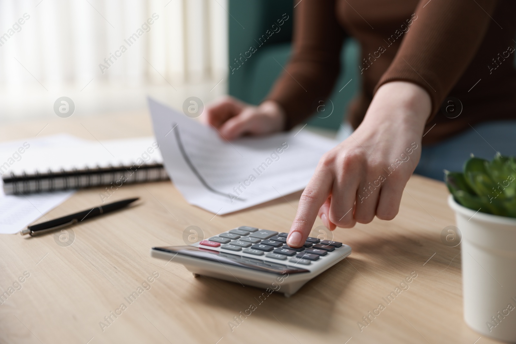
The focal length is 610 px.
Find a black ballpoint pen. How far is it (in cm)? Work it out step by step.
Location: (74, 217)
Edge pixels: (21, 234), (139, 198)
Apparent size = √((139 − 21)² + (234 − 198)²) = 123 px
Real size ≈ 10.4 cm
Distance from the camera = focal length × real size ÷ apparent size = 610 × 10.4 ÷ 123 = 51.6 cm
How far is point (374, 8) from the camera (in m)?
0.849
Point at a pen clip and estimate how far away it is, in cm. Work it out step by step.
Location: (48, 229)
Edge pixels: (22, 234), (78, 221)
Apparent size = √((78 − 22)² + (234 − 221)²) = 57 px
Real size ≈ 4.7 cm
Distance from the camera = focal length × real size ÷ apparent size = 610 × 4.7 ÷ 57 = 50.3 cm
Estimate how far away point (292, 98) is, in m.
0.881
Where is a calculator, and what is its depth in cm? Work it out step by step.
Location: (257, 258)
Edge pixels: (151, 253), (345, 257)
Apparent size = √((345 − 151)² + (257 − 253)²) = 194 px
Real size ≈ 13.5 cm
Distance from the camera = focal length × real size ÷ apparent size = 610 × 13.5 ÷ 194 = 42.4 cm
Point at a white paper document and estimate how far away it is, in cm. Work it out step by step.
Location: (233, 162)
Edge pixels: (161, 152), (312, 173)
Apparent size = √((312 − 161)² + (173 − 152)²) = 152 px
Real size ≈ 16.6 cm
Distance from the camera = focal length × real size ÷ apparent size = 610 × 16.6 ÷ 152 = 66.6 cm
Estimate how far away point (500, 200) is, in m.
0.350
